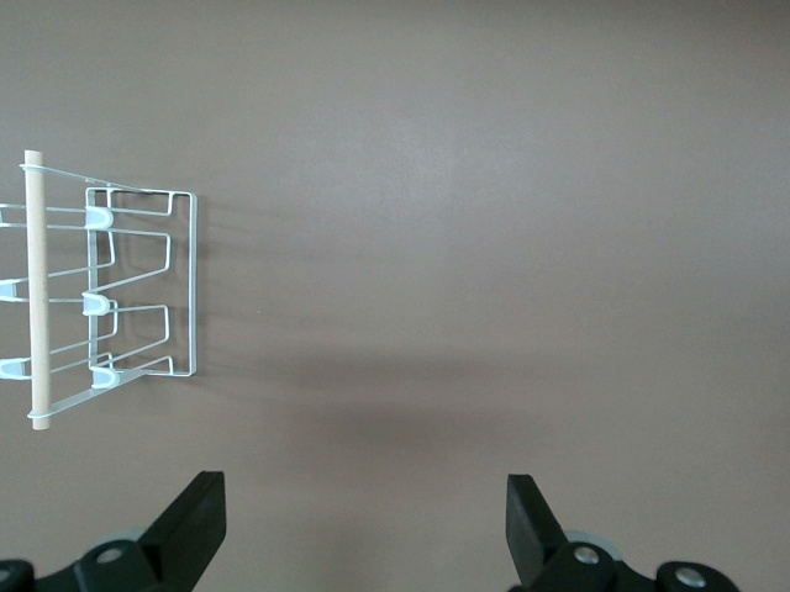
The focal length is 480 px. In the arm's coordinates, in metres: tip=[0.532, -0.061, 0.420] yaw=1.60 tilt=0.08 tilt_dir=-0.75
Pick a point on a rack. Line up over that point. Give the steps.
Rack: at (105, 218)
Where the gripper would land: (409, 302)
Error right in the image ≈ -0.268 m
Error up in the image ≈ 0.104 m
Image right, in the arm's axes = (cos(yaw), sin(yaw)) = (cos(1.60), sin(1.60)) = (-0.029, 1.000)
Image up, in the arm's axes = (-sin(yaw), cos(yaw)) = (-1.000, -0.029)
Move = error right · image right + error up · image up = -0.268 · (-0.029, 1.000) + 0.104 · (-1.000, -0.029) = (-0.096, -0.271) m
Target = tip + move = (0.532, -0.061) + (-0.096, -0.271) = (0.436, -0.332) m
Length of the move = √((-0.096)² + (-0.271)²) = 0.288 m
Lined up to begin with (within 0.02 m)? 0.288 ≥ 0.02, so no
